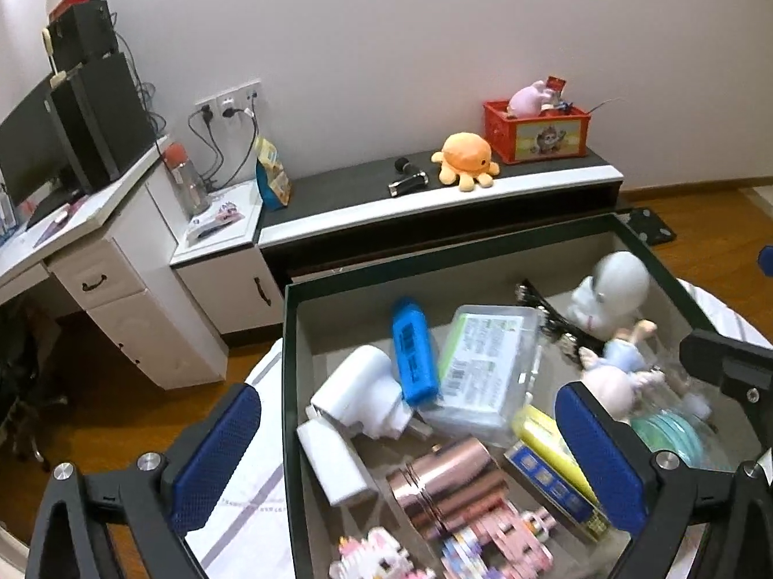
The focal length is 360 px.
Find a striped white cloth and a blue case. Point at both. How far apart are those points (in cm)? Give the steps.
Striped white cloth: pixel (244, 549), depth ≈ 16.3 cm
Blue case: pixel (418, 370), depth ≈ 20.6 cm
Difference across the image ≈ 16.3 cm
Depth difference = 20.6 - 16.3 = 4.3 cm
Total distance = √(difference across the image² + depth difference²) = √(16.3² + 4.3²) = 16.9 cm
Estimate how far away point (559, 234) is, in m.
0.268
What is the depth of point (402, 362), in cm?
22.0
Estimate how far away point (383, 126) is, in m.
1.145
